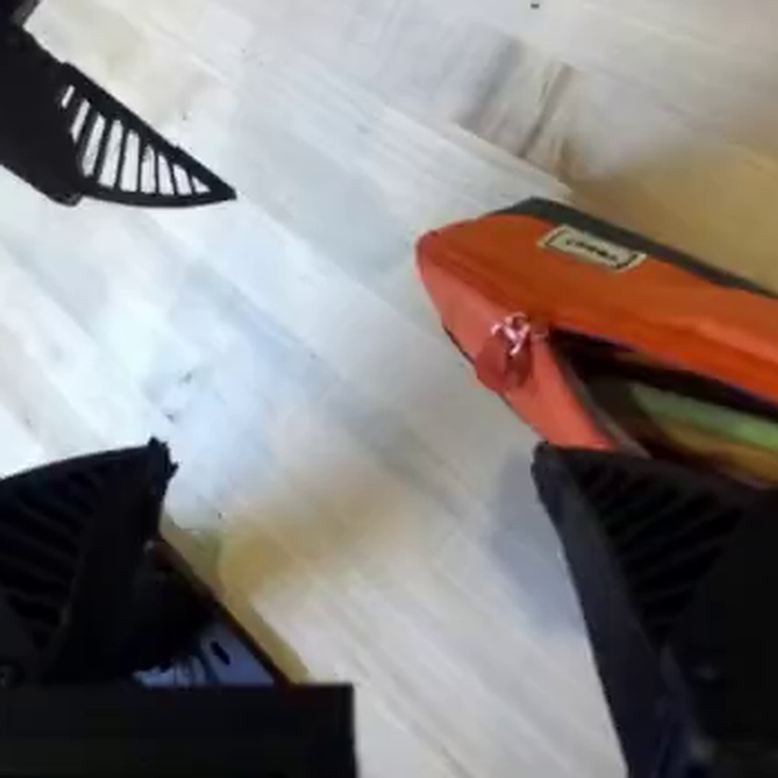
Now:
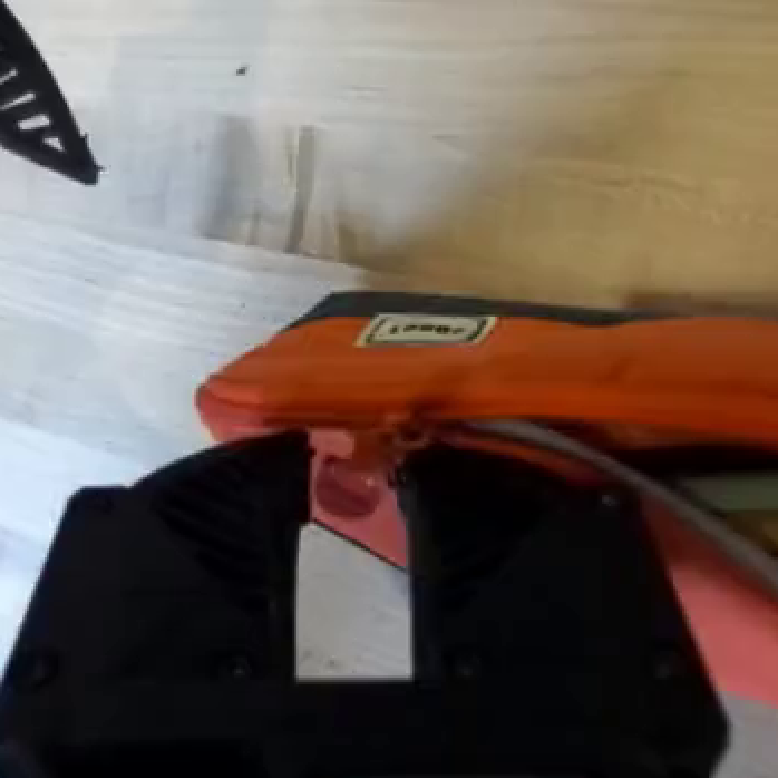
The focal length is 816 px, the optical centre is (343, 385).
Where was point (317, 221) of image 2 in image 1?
[548, 140]
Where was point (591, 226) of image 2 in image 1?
[754, 210]
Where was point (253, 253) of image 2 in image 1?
[491, 148]
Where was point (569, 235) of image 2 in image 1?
[734, 211]
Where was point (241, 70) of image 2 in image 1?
[535, 5]
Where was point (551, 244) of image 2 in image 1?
[718, 213]
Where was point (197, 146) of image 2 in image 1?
[479, 52]
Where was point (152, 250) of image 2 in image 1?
[417, 122]
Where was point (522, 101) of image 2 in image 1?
[742, 97]
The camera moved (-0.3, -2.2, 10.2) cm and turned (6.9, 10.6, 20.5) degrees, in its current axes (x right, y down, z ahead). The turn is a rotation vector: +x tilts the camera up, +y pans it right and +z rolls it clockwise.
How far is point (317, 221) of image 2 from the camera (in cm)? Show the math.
Same point in image 1: (548, 140)
Lens distortion: small
Corrected for the turn = (548, 140) rotated by (-6.9, -10.6, -20.5) degrees = (316, 219)
Parallax in y = 219 - 221 = -2 px, too small to triangulate
Depth ≈ 29.9 cm
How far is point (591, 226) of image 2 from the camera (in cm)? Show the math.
Same point in image 1: (754, 210)
Lens distortion: small
Corrected for the turn = (754, 210) rotated by (-6.9, -10.6, -20.5) degrees = (513, 222)
Parallax in x = 513 - 591 = -78 px
Pixels from centre = 513 - 343 = 170 px
Depth = (focal length · move right - pixels from centre · move ahead) / parallax = (816 · (-0.3) - 170 · 10.2) / (-78) = (-244.8 - 1734) / (-78) = -1978.8 / (-78) = 25.4 cm
